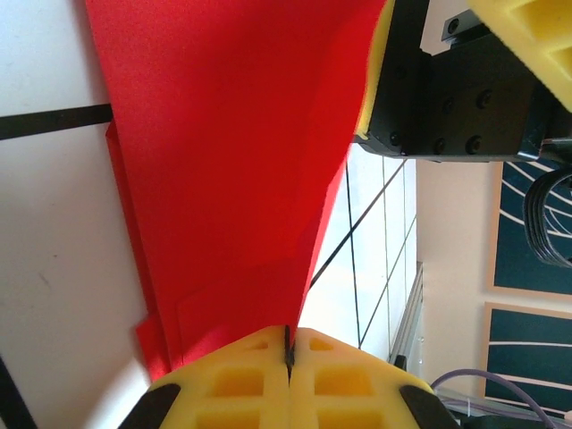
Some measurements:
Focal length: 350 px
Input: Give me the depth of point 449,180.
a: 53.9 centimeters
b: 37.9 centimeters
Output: a
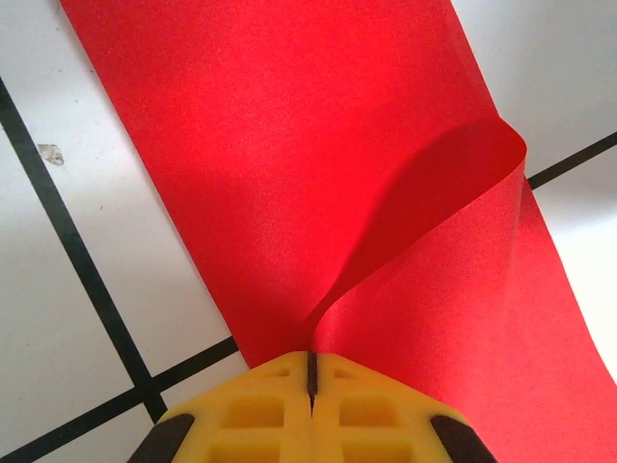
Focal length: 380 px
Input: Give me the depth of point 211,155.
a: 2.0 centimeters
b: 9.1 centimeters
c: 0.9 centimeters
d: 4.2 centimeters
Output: b
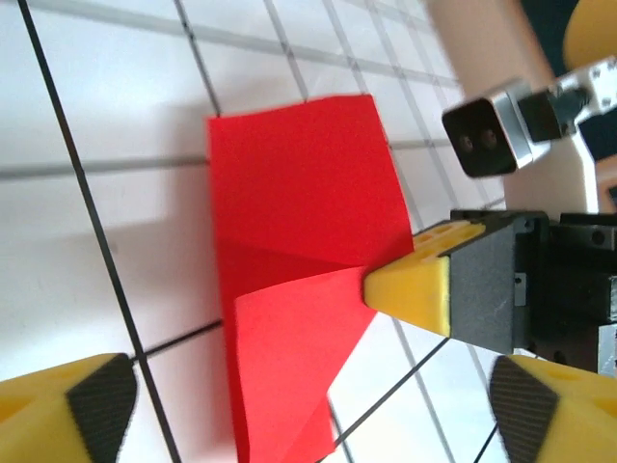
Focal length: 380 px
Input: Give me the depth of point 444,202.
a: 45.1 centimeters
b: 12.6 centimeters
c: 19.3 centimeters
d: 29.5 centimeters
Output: a
